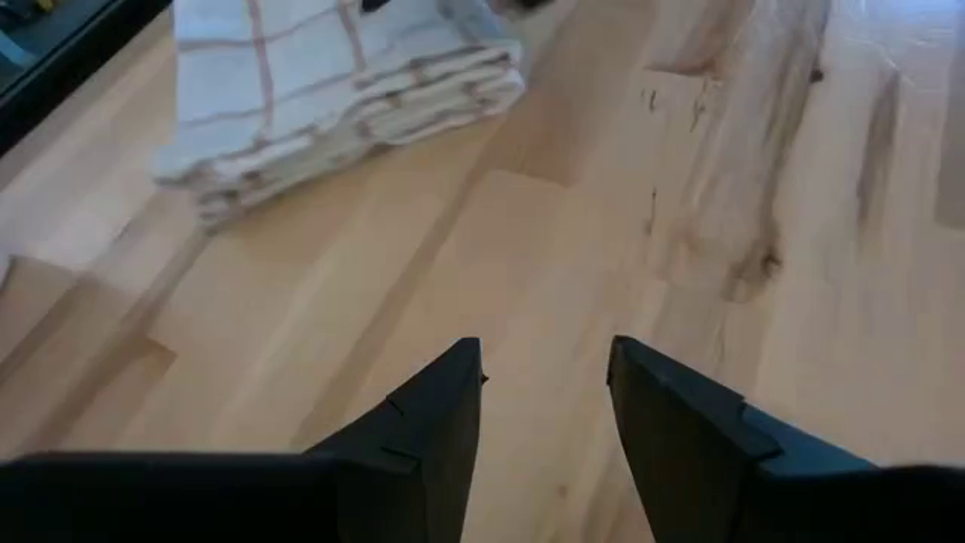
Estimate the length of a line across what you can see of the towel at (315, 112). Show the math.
Actual span ≈ 17.2 cm
Opposite edges: (178, 112), (499, 112)
Apparent span = 499 - 178 = 321 px
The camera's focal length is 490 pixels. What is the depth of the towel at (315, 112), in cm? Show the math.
Distance from the camera = focal length × actual span / apparent span = 490 × 17.2 / 321 = 26.3 cm
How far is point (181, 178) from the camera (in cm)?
24.1
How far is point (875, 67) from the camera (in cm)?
22.1
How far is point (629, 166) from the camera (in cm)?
22.0
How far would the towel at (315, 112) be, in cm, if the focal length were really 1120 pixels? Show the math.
Distance from the camera = focal length × actual span / apparent span = 1120 × 17.2 / 321 = 60.0 cm
